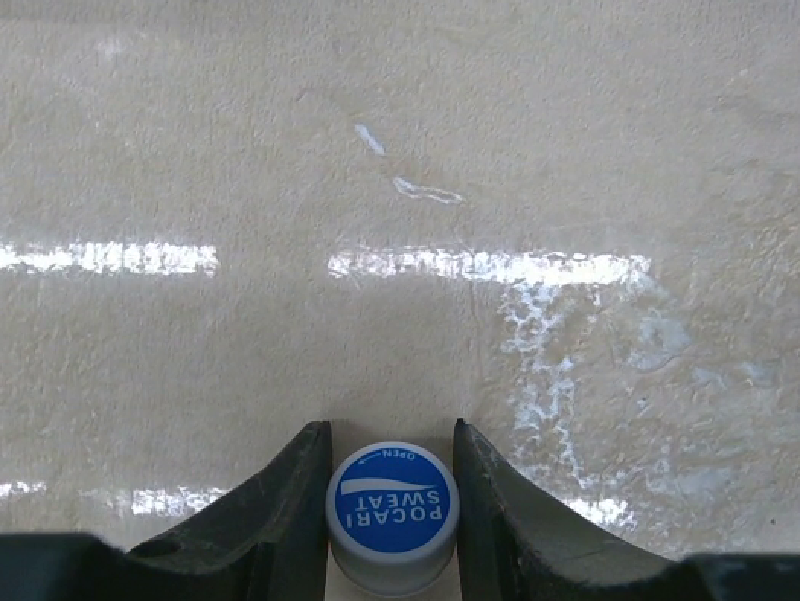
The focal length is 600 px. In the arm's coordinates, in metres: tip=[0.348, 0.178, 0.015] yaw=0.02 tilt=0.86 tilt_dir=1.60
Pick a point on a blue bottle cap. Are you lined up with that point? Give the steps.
Blue bottle cap: at (390, 513)
Where the gripper would land, going straight down: (393, 438)
Offset right in the picture ≈ 0.000 m
Offset up in the picture ≈ -0.012 m
Picture right, in the arm's axes = (cos(yaw), sin(yaw)) = (cos(0.02), sin(0.02)) = (1.000, 0.020)
Picture up, in the arm's axes = (-sin(yaw), cos(yaw)) = (-0.020, 1.000)
Move = offset right * picture right + offset up * picture up = 0.000 * (1.000, 0.020) + (-0.012) * (-0.020, 1.000) = (0.000, -0.012) m
Target = tip + move = (0.348, 0.178) + (0.000, -0.012) = (0.348, 0.166) m
Length of the move = sqrt(0.000^2 + (-0.012)^2) = 0.012 m
Lined up (within 0.02 m)? 0.012 < 0.02, so yes
